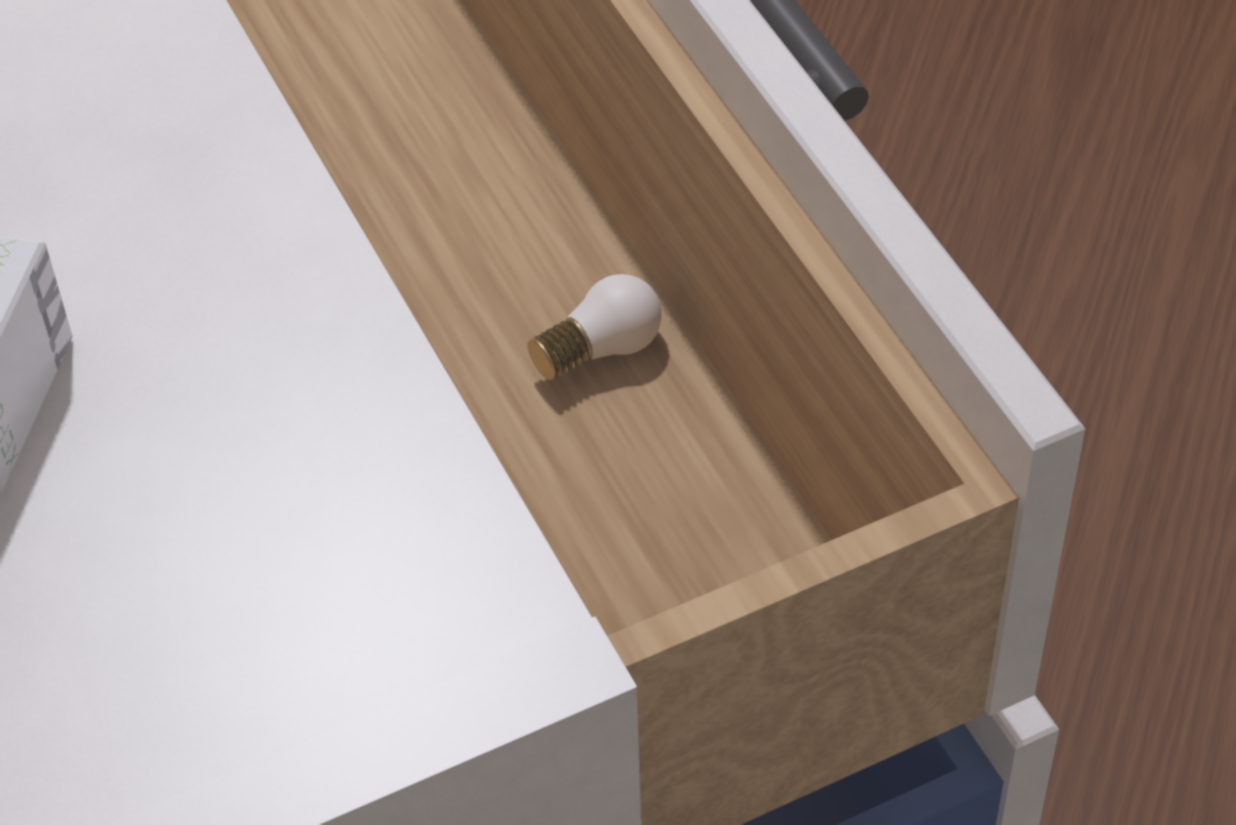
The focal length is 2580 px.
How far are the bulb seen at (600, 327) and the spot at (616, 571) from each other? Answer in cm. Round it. 6 cm
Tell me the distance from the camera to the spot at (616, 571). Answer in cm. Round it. 61 cm
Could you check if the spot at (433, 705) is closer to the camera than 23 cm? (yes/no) No
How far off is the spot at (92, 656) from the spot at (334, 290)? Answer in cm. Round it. 9 cm
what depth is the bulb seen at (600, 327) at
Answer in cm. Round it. 64 cm
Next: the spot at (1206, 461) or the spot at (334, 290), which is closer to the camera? The spot at (334, 290)
